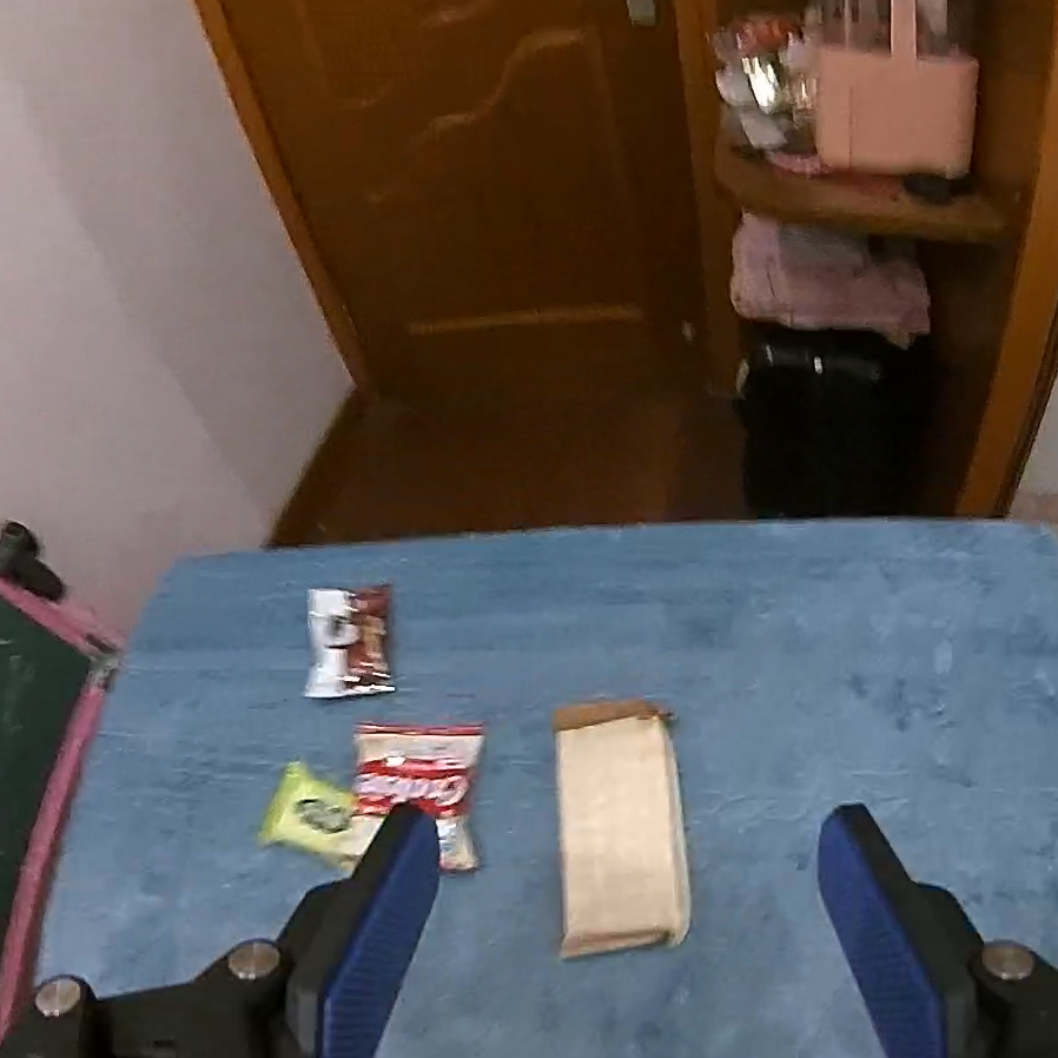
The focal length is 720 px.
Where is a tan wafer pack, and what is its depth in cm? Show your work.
Position in the image: (621, 830)
Endpoints: (558, 830), (683, 826)
Size in the image = √((683 − 558)² + (830 − 826)²) = 125 px
Physical size ≈ 6.0 cm
Distance from the camera = focal length × physical size ÷ size in the image = 720 × 6.0 ÷ 125 = 34.6 cm
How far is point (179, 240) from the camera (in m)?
0.954
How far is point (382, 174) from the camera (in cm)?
114.6
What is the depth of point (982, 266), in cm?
65.0
